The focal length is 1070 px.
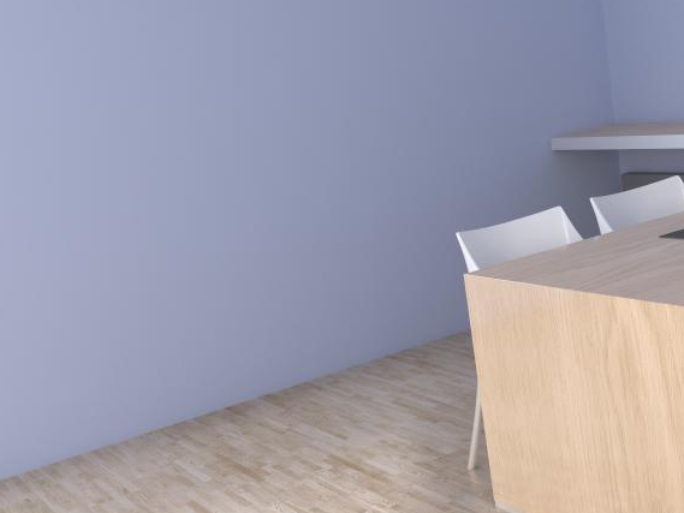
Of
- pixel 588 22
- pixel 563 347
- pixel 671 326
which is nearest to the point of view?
pixel 671 326

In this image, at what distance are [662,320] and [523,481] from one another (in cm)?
81

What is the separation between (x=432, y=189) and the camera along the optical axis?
505 cm

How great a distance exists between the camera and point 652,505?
2576 mm

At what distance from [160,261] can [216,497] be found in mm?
1161

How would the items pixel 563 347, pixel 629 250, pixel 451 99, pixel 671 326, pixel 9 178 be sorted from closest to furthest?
pixel 671 326 → pixel 563 347 → pixel 629 250 → pixel 9 178 → pixel 451 99

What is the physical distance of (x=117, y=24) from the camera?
4.23 meters

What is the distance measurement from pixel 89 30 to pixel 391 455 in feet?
6.55

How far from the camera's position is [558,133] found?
542cm

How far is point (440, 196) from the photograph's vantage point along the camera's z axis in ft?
16.7

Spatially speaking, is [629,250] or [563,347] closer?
[563,347]

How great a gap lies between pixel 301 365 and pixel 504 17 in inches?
77.7

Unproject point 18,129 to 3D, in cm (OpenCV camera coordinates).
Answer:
(-121, -48, 407)

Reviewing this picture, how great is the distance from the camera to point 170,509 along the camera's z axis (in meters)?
3.57

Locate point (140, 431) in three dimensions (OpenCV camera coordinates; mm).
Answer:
(-822, 716, 4402)

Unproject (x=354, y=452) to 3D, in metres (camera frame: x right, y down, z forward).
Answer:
(0.04, 0.70, 3.82)

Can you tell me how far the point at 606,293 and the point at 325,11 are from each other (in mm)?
2524

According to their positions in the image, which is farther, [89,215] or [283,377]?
[283,377]

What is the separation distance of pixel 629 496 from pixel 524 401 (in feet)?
1.35

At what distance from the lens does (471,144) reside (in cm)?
514

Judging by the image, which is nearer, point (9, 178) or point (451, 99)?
point (9, 178)

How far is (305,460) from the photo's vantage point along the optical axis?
12.5 ft

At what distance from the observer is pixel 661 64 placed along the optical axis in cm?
525
